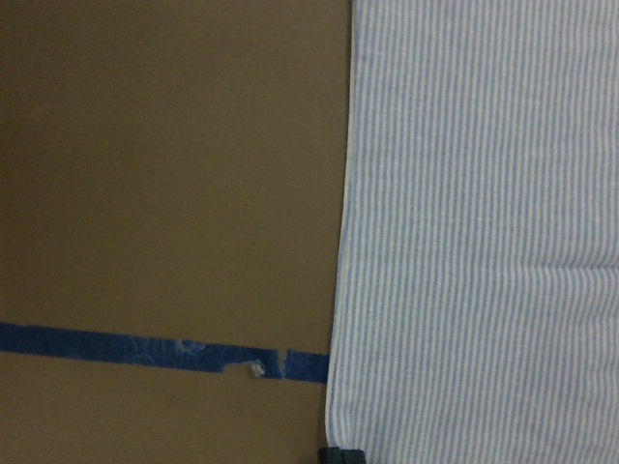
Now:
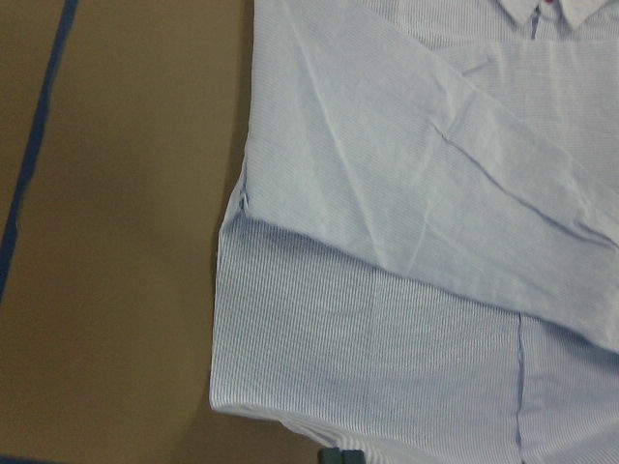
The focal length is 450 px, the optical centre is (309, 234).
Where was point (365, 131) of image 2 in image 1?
out of view
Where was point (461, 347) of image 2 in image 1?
out of view
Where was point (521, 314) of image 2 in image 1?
out of view
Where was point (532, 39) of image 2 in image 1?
out of view
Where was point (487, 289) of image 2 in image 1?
out of view
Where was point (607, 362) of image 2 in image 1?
out of view
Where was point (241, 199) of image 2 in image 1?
out of view
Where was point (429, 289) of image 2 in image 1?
out of view
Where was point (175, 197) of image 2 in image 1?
out of view
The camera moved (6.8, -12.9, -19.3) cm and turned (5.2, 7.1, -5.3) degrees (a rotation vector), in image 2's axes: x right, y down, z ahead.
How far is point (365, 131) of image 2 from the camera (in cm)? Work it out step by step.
Match in image 1: out of view, so can't triangulate
Depth by eye ≈ 37.9 cm
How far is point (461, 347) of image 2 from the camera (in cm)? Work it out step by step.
Match in image 1: out of view, so can't triangulate
Depth by eye ≈ 38.5 cm
